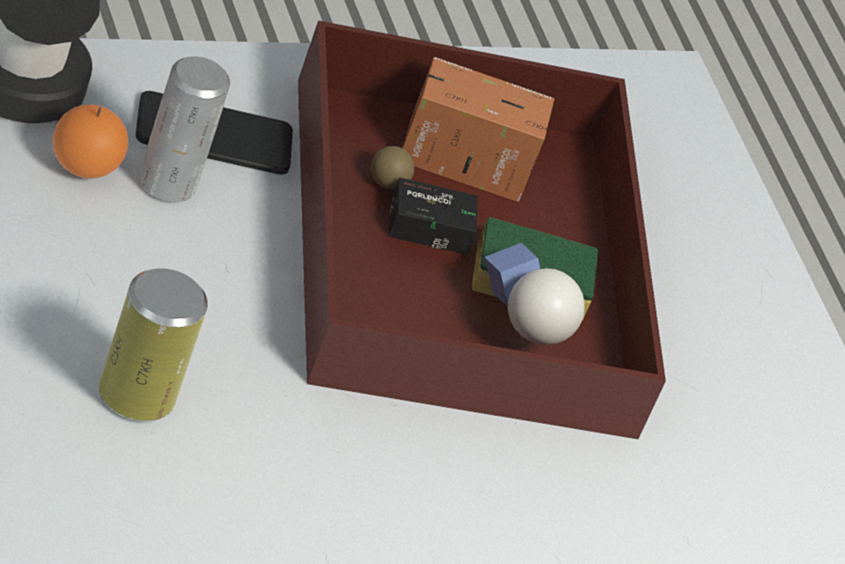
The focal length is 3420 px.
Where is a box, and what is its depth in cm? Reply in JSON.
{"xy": [433, 216], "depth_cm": 307.7}
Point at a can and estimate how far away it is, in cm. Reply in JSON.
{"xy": [152, 345], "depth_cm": 277.3}
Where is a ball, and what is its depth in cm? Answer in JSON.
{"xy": [391, 166], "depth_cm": 310.6}
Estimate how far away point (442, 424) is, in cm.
293.7
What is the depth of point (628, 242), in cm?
310.4
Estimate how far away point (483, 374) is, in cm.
292.7
